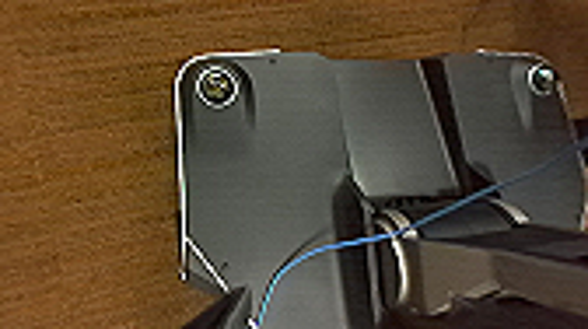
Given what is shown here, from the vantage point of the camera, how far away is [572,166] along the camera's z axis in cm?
55.2

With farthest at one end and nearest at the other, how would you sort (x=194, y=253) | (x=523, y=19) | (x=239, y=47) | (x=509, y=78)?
(x=523, y=19), (x=239, y=47), (x=509, y=78), (x=194, y=253)

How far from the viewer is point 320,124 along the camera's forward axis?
18.00 inches

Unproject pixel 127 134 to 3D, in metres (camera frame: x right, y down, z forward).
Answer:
(-0.294, -0.053, 0.563)

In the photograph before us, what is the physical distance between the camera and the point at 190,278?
391 millimetres

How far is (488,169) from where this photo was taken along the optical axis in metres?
0.52

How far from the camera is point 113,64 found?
62.2 centimetres

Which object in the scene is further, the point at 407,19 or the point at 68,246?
the point at 407,19

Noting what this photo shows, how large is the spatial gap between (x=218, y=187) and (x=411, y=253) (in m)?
0.25

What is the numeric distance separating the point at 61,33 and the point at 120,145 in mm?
307

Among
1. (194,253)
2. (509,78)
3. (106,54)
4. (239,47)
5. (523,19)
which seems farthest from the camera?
(523,19)

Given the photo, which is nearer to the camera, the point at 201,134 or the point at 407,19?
the point at 201,134

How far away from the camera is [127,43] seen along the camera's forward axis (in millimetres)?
634

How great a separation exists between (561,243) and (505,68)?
15.06 inches

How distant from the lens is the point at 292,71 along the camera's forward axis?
0.46 meters

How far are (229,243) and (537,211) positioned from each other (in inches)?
19.72

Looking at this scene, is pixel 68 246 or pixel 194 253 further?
pixel 68 246

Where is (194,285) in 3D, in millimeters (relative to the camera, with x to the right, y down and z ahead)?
(-123, 149, 391)

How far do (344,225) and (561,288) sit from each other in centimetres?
24.4

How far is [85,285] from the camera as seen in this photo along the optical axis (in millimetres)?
572

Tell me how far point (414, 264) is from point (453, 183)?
0.22 meters

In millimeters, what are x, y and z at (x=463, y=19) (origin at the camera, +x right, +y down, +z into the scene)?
(434, -372, 811)

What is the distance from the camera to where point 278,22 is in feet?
2.18
